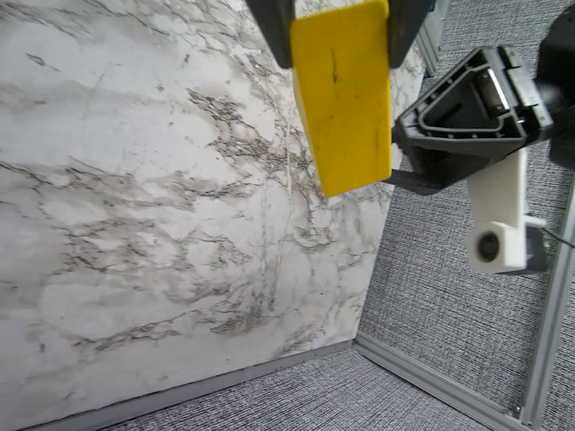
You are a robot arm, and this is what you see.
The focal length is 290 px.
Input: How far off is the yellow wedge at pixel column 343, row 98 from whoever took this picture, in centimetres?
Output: 9.0cm
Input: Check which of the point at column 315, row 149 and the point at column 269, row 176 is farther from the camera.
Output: the point at column 269, row 176
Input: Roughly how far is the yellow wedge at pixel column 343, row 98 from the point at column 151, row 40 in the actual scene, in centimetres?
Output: 27.8cm
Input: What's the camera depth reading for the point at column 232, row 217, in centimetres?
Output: 39.5cm
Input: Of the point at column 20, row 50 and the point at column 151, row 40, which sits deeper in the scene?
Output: the point at column 151, row 40
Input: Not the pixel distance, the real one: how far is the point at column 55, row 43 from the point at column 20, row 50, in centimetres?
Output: 2.2cm
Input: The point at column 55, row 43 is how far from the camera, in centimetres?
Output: 25.7cm
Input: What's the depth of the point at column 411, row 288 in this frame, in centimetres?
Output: 70.9cm
